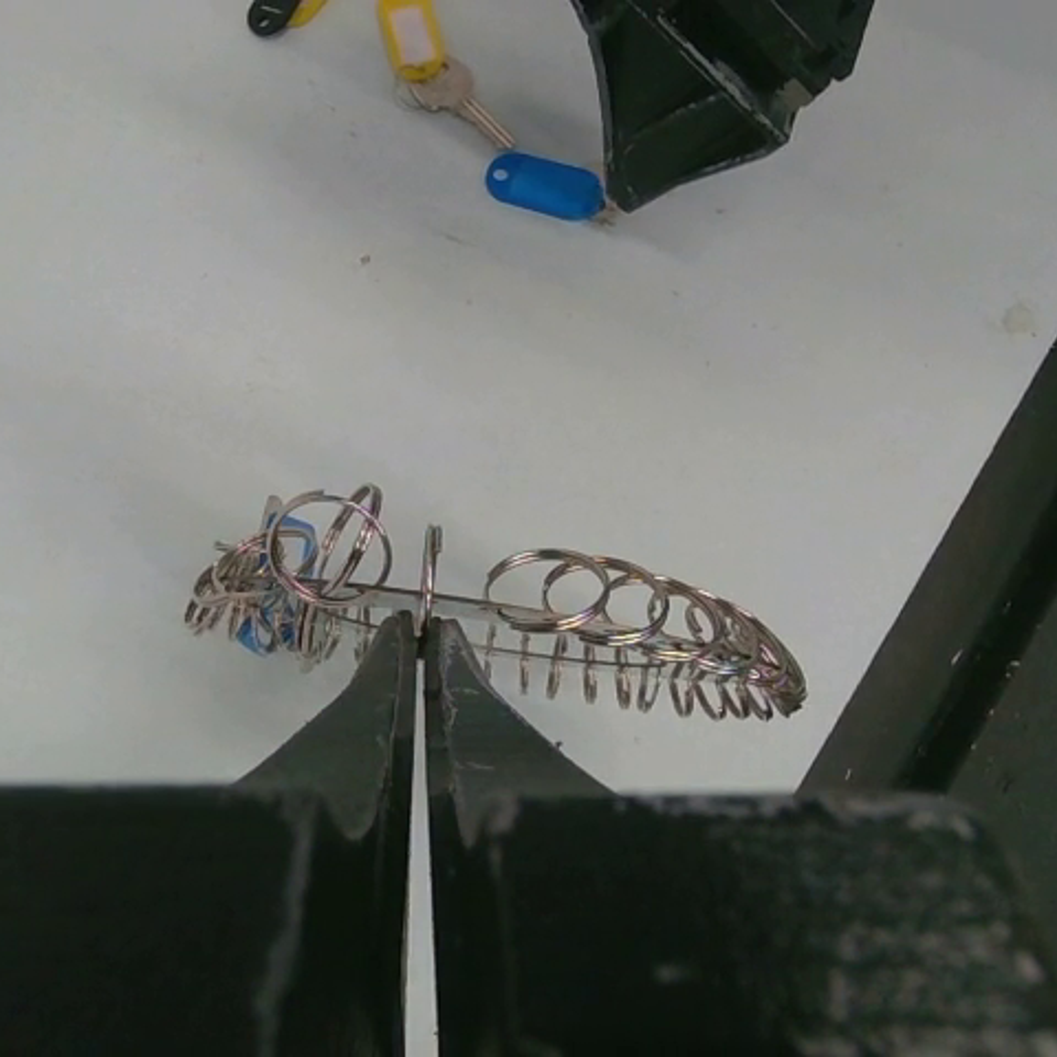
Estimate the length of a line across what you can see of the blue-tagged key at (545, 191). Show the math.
Actual size ≈ 2.1 cm
Edge pixels: (540, 213), (552, 162)
Size in the image = √((552 − 540)² + (213 − 162)²) = 52 px
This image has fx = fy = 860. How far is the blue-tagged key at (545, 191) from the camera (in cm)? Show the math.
Depth = focal length × actual size / size in the image = 860 × 2.1 / 52 = 34.7 cm
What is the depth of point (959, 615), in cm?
31.7
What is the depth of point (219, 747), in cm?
32.0
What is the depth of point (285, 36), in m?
0.371
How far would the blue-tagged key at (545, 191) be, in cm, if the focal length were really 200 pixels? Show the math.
Depth = focal length × actual size / size in the image = 200 × 2.1 / 52 = 8.1 cm
